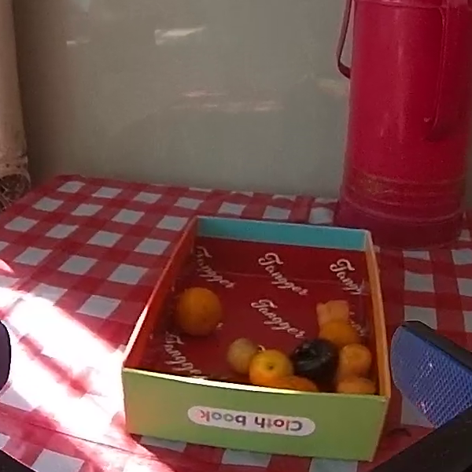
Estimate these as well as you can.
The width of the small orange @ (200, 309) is 3.8 cm.
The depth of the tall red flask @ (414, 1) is 52.0 cm.
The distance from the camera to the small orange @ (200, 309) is 45.0 cm.
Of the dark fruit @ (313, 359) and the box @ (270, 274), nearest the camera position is the dark fruit.
